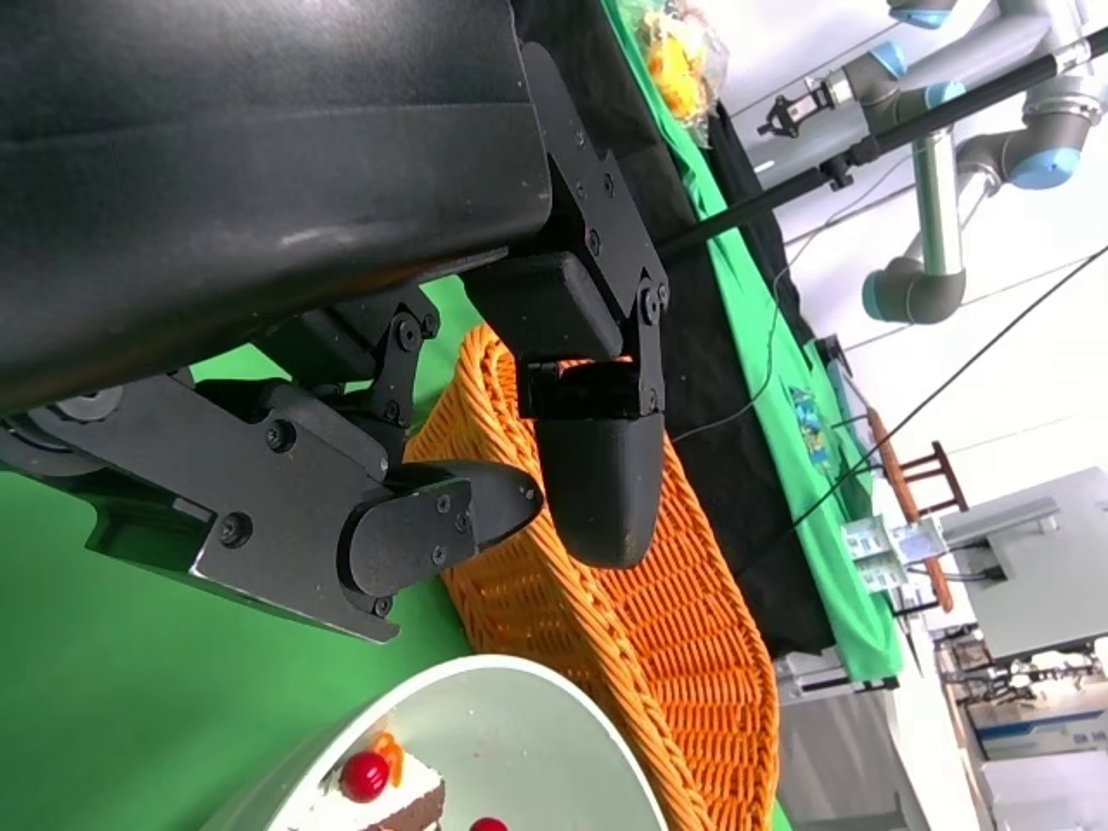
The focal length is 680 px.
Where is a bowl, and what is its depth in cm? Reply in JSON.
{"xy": [528, 753], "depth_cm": 25.8}
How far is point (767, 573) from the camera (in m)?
1.001
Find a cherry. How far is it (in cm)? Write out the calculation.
Pixel: (364, 779)
Opposite edges: (341, 777), (388, 777)
Apparent size = 388 − 341 = 47 px
Real size ≈ 1.6 cm
Depth = focal length × real size / apparent size = 680 × 1.6 / 47 = 23.1 cm
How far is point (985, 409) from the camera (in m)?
1.874
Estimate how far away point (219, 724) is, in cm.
22.9
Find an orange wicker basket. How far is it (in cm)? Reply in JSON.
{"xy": [655, 639], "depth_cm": 46.1}
